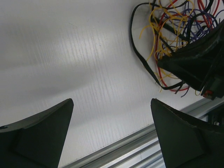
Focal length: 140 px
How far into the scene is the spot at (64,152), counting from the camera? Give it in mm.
227
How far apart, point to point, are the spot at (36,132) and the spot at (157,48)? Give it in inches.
9.0
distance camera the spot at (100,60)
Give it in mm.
211
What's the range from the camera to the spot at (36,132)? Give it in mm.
81
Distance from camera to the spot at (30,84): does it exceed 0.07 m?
Yes
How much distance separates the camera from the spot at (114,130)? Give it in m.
0.252
